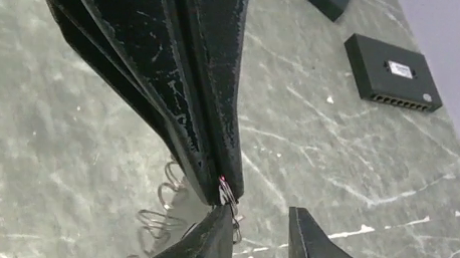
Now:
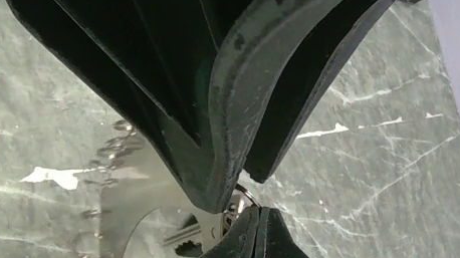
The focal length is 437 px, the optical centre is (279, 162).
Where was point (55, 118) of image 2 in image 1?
[109, 227]
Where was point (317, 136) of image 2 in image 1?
[344, 236]
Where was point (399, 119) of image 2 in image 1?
[426, 219]
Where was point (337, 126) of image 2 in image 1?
[363, 228]
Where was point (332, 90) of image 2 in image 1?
[356, 194]
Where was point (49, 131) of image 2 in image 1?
[104, 237]
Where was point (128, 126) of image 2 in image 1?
[169, 232]
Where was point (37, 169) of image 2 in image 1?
out of view
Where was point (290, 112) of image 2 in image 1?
moved
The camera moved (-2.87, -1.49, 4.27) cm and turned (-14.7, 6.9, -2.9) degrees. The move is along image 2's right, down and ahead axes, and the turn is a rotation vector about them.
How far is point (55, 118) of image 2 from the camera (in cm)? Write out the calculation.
In image 1: (109, 227)
Lens distortion: small
Corrected for the turn = (109, 227) rotated by (14.7, -6.9, 2.9) degrees = (45, 104)
Parallax in y = 104 − 118 = -14 px
Pixels from centre = 104 − 162 = -58 px
Depth = (focal length × move down − pixels from centre × move ahead) / parallax = (437 × (-1.49) − (-58) × 4.27) / (-14) = (-651.13 − (-247.66)) / (-14) = -403.47 / (-14) = 28.8 cm
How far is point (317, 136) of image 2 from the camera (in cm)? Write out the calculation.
In image 1: (344, 236)
Lens distortion: small
Corrected for the turn = (344, 236) rotated by (14.7, -6.9, 2.9) degrees = (289, 125)
Parallax in x = 289 − 317 = -28 px
Pixels from centre = 289 − 279 = 10 px
Depth = (focal length × move right − pixels from centre × move ahead) / parallax = (437 × (-2.87) − 10 × 4.27) / (-28) = (-1254.19 − 42.7) / (-28) = -1296.89 / (-28) = 46.3 cm
